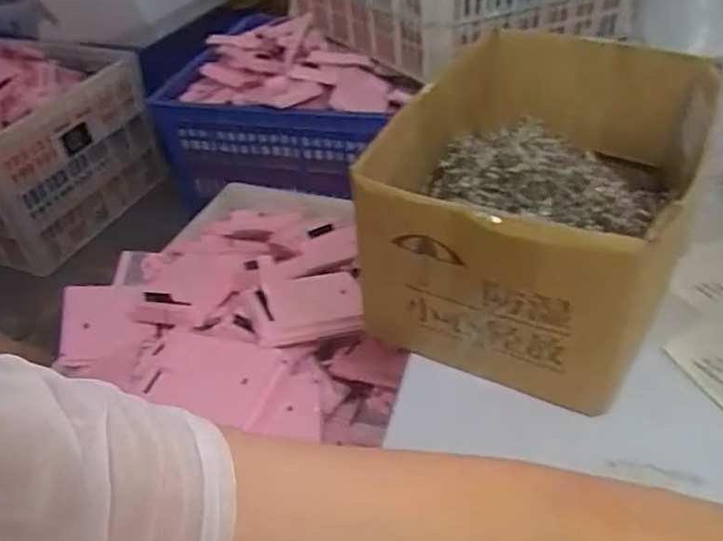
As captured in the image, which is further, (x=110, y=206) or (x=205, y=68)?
(x=110, y=206)

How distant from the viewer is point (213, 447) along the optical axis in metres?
0.23

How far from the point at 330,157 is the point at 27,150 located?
848 mm

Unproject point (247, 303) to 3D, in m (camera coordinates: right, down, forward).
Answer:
(-0.152, 0.045, 0.866)

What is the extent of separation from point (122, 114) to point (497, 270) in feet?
5.75

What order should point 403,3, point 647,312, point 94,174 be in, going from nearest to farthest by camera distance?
point 647,312
point 403,3
point 94,174

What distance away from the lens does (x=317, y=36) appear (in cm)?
179.9

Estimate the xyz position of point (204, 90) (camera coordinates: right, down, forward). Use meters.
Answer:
(-0.427, -0.490, 1.788)

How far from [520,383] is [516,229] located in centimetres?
15.7

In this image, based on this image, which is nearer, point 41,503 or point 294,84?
point 41,503

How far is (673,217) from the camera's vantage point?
0.42m

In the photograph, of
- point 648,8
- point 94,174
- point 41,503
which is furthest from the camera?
point 94,174

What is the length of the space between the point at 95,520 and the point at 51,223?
6.168 feet

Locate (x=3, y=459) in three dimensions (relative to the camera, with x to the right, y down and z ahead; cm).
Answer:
(-10.1, 5.3, 18.0)

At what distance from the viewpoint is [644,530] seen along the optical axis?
26.9cm

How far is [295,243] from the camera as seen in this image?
3.596 feet

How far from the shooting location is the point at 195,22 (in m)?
2.19

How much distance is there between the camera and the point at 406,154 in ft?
2.07

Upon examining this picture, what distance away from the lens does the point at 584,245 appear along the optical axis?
42.6 centimetres

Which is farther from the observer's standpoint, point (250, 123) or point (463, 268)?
point (250, 123)

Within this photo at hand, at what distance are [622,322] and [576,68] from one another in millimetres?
307

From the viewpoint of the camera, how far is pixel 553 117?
27.21 inches

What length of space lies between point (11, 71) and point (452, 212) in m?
1.90
